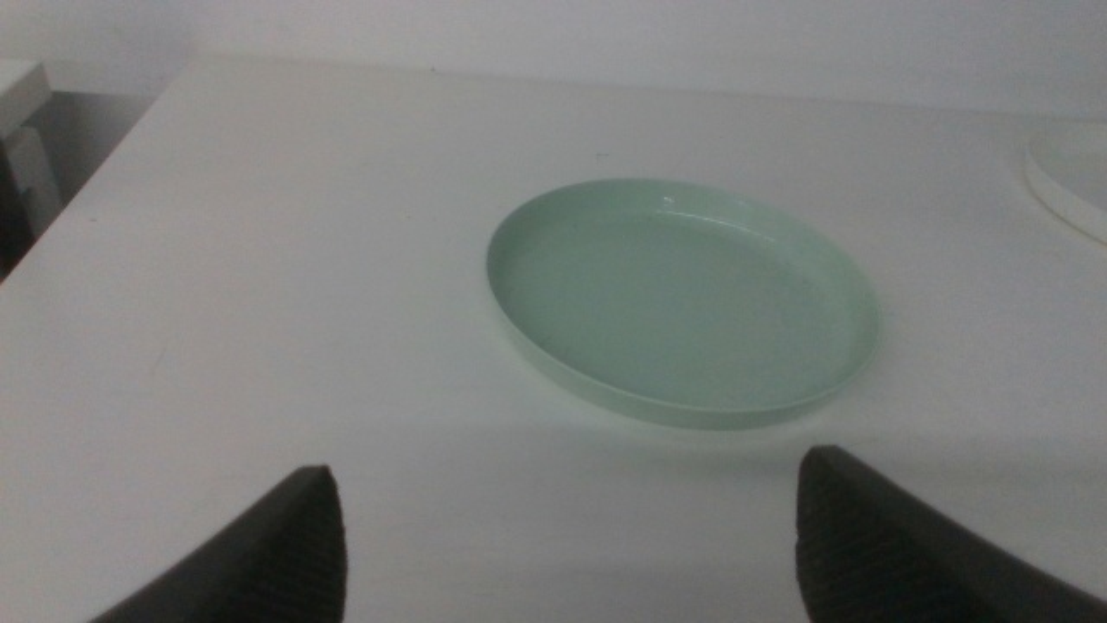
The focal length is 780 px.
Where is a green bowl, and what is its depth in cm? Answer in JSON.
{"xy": [680, 298], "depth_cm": 38.2}
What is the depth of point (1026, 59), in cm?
60.0
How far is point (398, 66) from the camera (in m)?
0.597
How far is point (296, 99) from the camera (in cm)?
54.3
